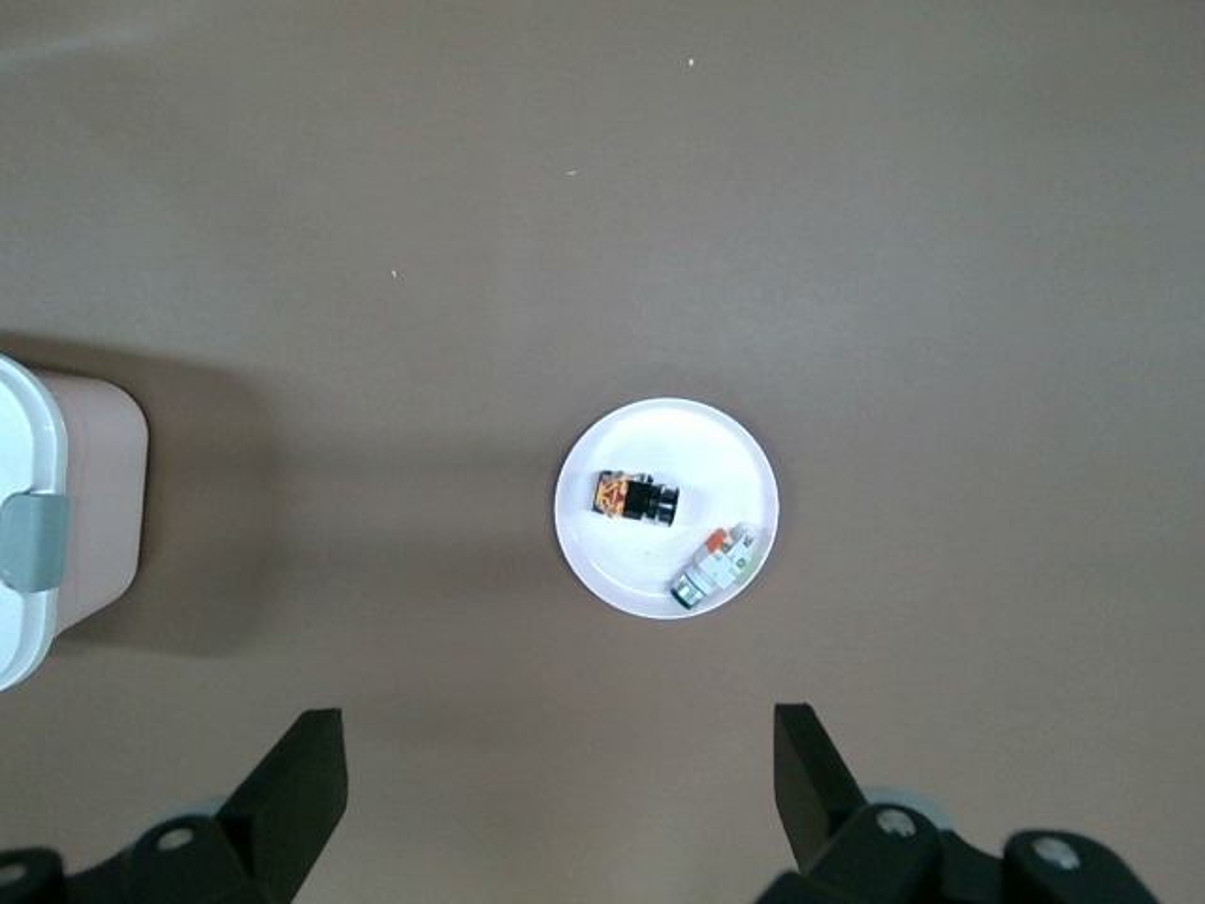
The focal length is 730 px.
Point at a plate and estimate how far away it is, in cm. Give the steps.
Pixel: (680, 441)
Edges: (554, 509), (778, 509)
Size in the image = 778 - 554 = 224 px
Real size ~ 18.6 cm
Distance from the camera = focal length * real size / size in the image = 730 * 18.6 / 224 = 60.6 cm
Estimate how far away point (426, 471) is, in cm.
62.1
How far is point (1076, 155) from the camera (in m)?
0.58
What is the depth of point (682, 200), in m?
0.59
